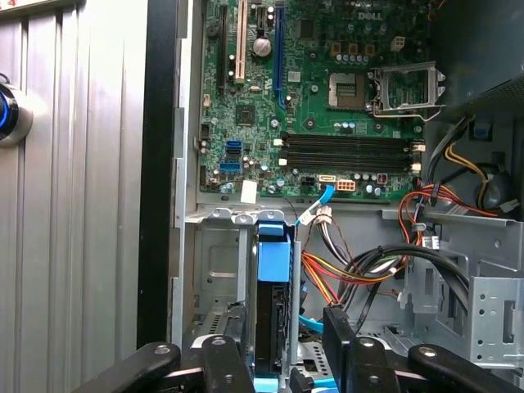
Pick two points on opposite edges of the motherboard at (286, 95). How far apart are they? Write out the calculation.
Actual size ~ 24.8 cm
Opposite edges: (202, 92), (437, 102)
Size in pixels = sqrt((437 - 202)**2 + (102 - 92)**2) = 235 px
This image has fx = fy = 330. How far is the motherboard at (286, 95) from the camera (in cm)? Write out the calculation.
Distance = focal length * actual size / size in pixels = 330 * 24.8 / 235 = 34.8 cm
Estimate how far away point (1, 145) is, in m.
0.37
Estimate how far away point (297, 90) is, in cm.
35.7
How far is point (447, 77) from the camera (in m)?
0.33
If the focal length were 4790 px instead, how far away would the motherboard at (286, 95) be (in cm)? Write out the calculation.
Distance = focal length * actual size / size in pixels = 4790 * 24.8 / 235 = 505.5 cm
